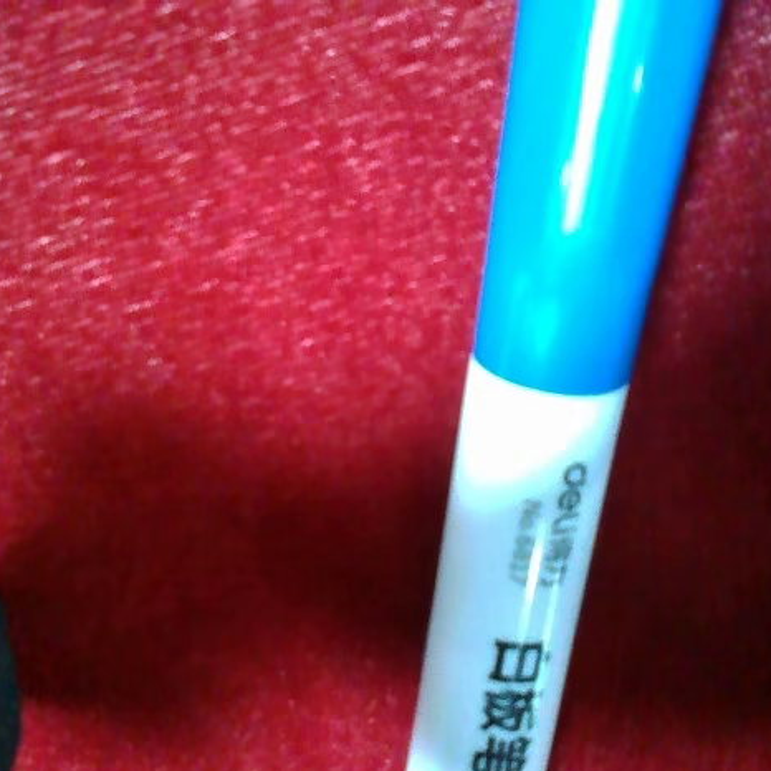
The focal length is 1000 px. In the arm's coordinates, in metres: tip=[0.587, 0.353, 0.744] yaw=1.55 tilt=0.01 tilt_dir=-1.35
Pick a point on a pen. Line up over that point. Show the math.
Pen: pixel (606, 75)
Where the gripper would land: (417, 647)
Error right in the image ≈ 0.015 m
Error up in the image ≈ 0.068 m
Image right, in the arm's axes = (cos(yaw), sin(yaw)) = (cos(1.55), sin(1.55)) = (0.021, 1.000)
Image up, in the arm's axes = (-sin(yaw), cos(yaw)) = (-1.000, 0.021)
Move = error right · image right + error up · image up = 0.015 · (0.021, 1.000) + 0.068 · (-1.000, 0.021) = (-0.068, 0.016) m
Goal = tip + move = (0.587, 0.353) + (-0.068, 0.016) = (0.519, 0.369) m
Distance to move = √((-0.068)² + 0.016²) = 0.070 m
Lined up already (within 0.02 m)? 0.070 ≥ 0.02, so no
